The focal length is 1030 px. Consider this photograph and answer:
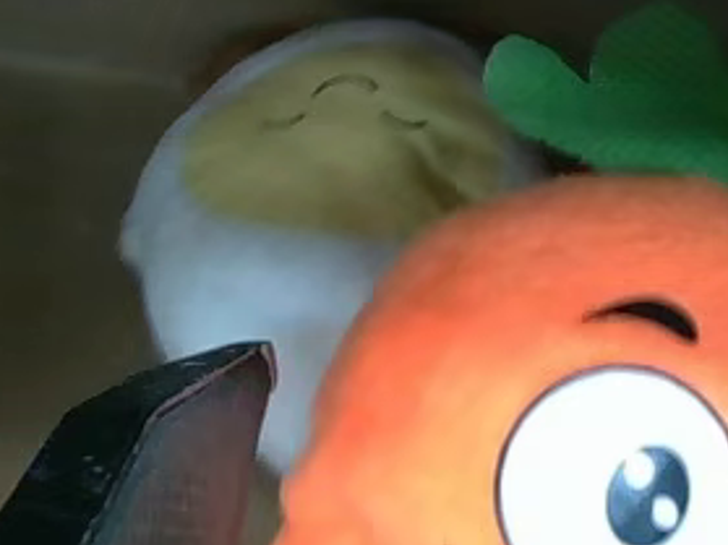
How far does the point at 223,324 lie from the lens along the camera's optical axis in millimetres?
152

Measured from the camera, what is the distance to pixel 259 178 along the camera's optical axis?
160 mm

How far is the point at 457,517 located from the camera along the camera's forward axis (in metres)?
0.094

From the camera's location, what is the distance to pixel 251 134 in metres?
0.164

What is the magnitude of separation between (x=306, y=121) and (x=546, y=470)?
0.279 feet

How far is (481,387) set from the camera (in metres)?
0.095

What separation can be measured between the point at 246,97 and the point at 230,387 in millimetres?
81

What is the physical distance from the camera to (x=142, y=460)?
0.078 m

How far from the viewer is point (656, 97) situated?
0.124m

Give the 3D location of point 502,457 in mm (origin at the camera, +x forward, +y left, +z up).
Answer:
(93, -13, -17)

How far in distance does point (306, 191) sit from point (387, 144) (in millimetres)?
14

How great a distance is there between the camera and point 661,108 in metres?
0.123

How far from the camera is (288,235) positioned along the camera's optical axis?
154 millimetres

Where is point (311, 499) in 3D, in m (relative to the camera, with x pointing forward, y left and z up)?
(0.103, 0.005, -0.022)

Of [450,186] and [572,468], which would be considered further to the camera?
[450,186]

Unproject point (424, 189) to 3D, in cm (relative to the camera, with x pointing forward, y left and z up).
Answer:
(15.3, -0.9, 1.2)

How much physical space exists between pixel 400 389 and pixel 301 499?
15 mm

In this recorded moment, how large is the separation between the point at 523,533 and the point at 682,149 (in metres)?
0.053
